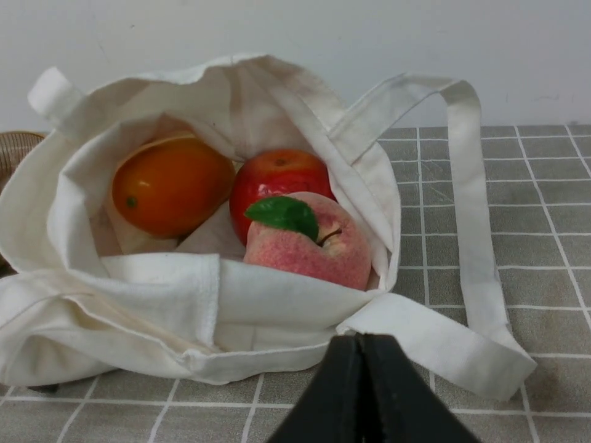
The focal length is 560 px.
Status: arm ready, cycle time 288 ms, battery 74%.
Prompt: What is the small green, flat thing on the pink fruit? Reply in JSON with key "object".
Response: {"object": "leaf"}

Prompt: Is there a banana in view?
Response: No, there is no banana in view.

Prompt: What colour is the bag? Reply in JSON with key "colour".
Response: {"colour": "white"}

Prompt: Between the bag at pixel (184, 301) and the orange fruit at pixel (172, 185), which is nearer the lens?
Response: the bag

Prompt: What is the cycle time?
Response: The cycle time is 288 ms.

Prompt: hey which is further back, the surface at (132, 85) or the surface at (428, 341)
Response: the surface at (132, 85)

